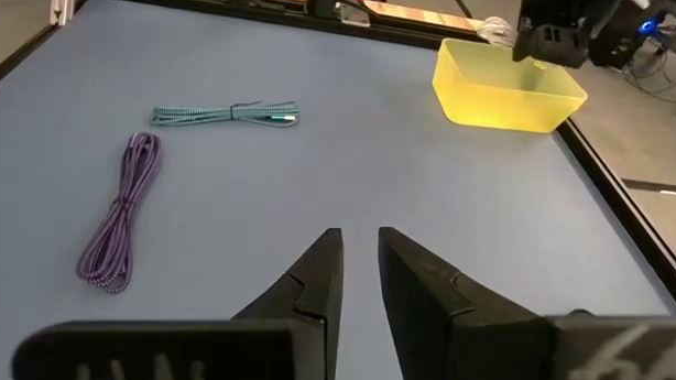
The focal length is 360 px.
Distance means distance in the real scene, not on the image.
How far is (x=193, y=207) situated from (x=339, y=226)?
0.444 ft

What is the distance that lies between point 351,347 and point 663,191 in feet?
7.583

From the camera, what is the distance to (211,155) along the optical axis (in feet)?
1.208

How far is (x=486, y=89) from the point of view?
1.490ft

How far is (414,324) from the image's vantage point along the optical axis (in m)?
0.077

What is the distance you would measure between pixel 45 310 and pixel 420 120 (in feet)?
1.407

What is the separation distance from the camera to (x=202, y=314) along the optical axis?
0.263m

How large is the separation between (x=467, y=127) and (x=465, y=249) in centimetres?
20.6

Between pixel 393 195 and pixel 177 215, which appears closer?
pixel 177 215

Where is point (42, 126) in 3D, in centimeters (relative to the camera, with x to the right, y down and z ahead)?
(-29.9, -6.4, 35.1)

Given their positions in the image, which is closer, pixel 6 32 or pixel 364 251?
pixel 364 251

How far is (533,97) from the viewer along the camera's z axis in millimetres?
466

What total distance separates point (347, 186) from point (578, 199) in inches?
11.33

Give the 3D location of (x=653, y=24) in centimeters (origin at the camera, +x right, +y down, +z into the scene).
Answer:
(225.3, -117.9, 256.0)

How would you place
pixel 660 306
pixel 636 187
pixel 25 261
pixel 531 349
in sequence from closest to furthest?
pixel 531 349, pixel 25 261, pixel 660 306, pixel 636 187

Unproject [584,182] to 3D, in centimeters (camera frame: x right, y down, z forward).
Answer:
(31.5, -1.0, 46.0)

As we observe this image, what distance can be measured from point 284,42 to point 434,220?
1.204ft

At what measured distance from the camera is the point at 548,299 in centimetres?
33.1

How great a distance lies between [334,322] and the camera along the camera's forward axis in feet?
0.232

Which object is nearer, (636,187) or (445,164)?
(445,164)

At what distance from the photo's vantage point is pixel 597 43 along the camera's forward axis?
9.064ft

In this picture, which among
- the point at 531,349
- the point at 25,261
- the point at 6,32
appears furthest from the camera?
the point at 6,32

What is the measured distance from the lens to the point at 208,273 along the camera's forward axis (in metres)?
0.284
